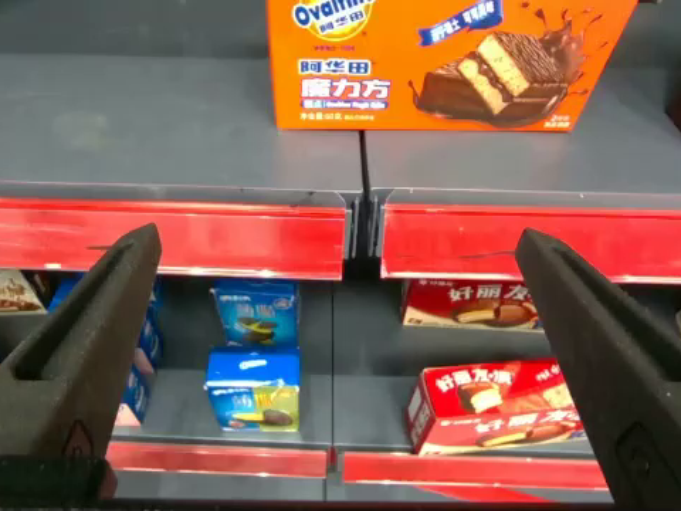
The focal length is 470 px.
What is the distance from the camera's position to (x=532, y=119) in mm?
303

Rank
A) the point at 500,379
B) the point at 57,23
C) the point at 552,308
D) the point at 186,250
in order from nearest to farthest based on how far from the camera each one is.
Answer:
the point at 552,308, the point at 186,250, the point at 57,23, the point at 500,379

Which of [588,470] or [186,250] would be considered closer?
[186,250]

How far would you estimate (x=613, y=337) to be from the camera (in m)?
0.09

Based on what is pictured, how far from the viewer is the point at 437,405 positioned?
21.17 inches

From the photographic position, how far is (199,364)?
64.9 cm

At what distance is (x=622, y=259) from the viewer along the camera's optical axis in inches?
11.19

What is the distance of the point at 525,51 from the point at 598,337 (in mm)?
226

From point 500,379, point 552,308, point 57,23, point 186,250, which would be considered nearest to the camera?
point 552,308

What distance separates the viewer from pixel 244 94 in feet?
1.05

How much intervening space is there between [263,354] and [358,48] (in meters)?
0.37

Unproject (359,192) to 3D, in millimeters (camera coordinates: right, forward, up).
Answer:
(10, 267, 36)

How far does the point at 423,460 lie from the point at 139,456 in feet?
1.23

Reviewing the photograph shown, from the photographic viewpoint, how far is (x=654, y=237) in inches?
10.96

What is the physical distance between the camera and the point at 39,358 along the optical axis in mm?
76

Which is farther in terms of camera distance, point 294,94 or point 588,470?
point 588,470

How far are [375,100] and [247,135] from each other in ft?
0.27

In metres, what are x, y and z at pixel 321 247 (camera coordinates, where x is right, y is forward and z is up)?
(-0.012, 0.271, 0.005)

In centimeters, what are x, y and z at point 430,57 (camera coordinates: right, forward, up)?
(5.1, 26.8, 11.3)

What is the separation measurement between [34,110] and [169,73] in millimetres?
94

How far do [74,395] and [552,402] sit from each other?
57.3 centimetres

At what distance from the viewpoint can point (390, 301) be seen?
749 millimetres
